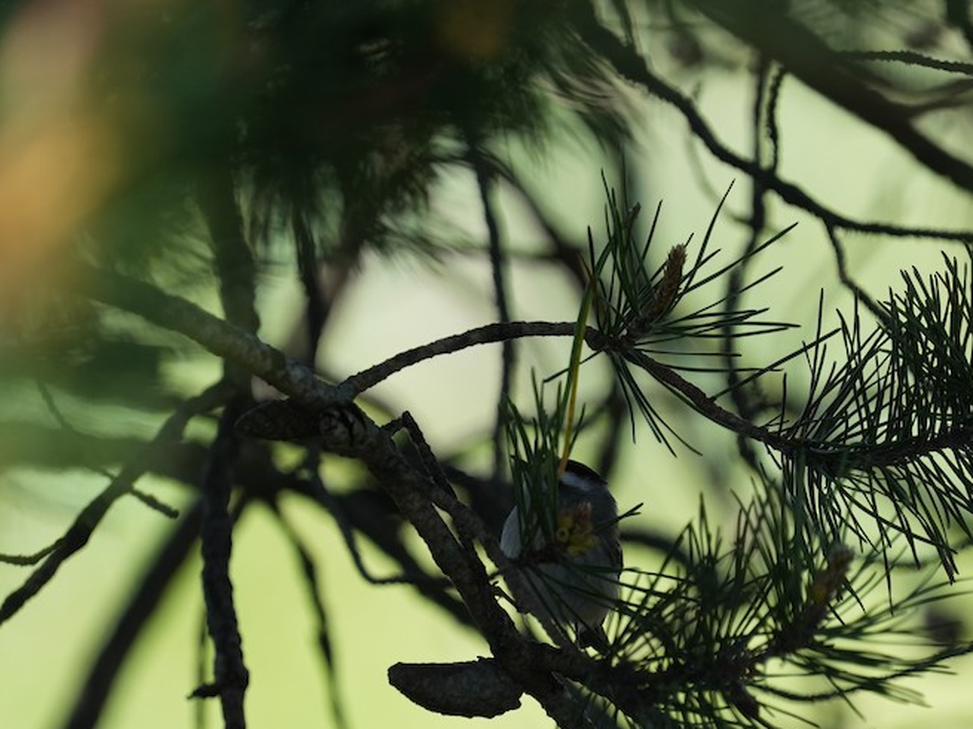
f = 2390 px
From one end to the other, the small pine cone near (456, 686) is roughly 0.04 meters.
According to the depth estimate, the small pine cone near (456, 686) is 0.78 meters from the camera.
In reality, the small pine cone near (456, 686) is 0.02 meters wide.
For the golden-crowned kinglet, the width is 0.04 meters.
